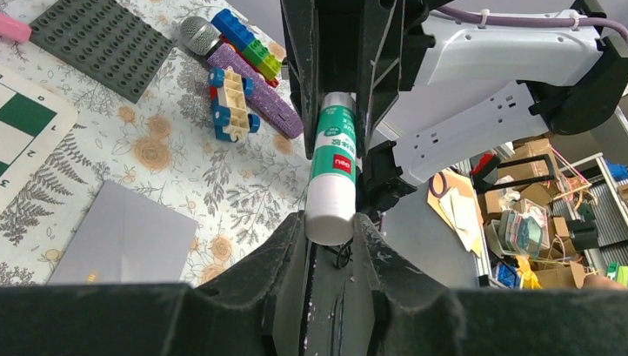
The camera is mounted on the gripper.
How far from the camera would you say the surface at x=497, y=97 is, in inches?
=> 18.1
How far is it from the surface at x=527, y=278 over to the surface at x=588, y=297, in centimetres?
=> 336.7
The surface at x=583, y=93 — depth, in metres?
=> 0.367
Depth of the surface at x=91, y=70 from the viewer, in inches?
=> 17.5
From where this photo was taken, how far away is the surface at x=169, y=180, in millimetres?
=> 460
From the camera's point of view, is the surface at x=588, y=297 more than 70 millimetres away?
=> no
